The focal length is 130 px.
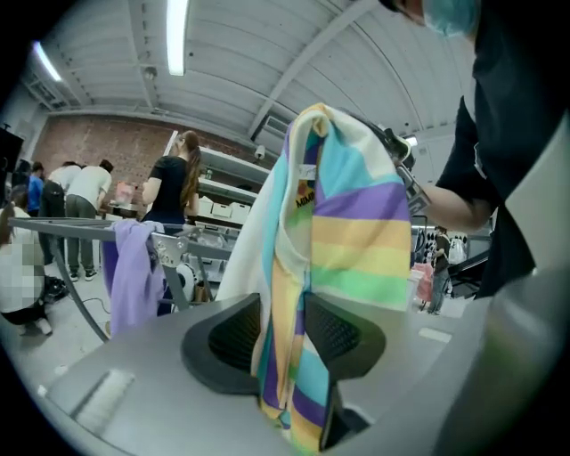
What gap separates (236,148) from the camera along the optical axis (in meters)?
2.30

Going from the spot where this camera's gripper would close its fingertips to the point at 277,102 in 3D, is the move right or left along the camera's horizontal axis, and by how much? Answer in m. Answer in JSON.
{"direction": "left", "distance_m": 0.094}

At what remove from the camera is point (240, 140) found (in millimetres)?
2233

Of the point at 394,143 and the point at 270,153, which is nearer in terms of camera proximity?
the point at 394,143

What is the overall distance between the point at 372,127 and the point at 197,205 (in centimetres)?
112.5

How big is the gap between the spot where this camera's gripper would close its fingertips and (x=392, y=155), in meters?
0.21

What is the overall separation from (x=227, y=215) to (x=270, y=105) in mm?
1688

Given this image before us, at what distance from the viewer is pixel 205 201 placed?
1.58 metres

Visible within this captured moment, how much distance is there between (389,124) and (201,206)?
9.883 feet

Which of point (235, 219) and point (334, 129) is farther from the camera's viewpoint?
point (235, 219)

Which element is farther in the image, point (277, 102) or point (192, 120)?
point (192, 120)

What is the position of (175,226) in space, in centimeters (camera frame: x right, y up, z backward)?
(-48.9, 0.2, -51.4)

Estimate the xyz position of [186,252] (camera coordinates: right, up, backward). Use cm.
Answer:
(-16.9, -4.4, -20.2)

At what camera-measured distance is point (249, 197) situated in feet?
6.57

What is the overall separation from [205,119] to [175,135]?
3.979ft

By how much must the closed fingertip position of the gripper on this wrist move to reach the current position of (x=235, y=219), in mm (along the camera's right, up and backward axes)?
(-660, 156, -1649)

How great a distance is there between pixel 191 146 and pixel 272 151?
2.10 m

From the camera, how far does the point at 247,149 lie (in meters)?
2.41

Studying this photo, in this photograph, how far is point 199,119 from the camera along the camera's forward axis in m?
1.80

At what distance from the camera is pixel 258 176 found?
223.1cm

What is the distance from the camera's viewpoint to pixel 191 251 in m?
0.21

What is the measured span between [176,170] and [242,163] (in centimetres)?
124.5

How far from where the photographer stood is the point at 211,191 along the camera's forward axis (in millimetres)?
2040

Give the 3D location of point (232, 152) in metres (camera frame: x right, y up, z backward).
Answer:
(-0.980, 1.416, -2.267)

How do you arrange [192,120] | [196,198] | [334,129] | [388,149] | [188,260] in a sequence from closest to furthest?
[334,129] → [388,149] → [196,198] → [188,260] → [192,120]

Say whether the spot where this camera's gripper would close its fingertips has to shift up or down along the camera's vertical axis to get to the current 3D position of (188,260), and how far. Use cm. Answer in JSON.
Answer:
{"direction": "down", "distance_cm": 35.8}

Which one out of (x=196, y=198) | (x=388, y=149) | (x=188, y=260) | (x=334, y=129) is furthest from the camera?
(x=188, y=260)
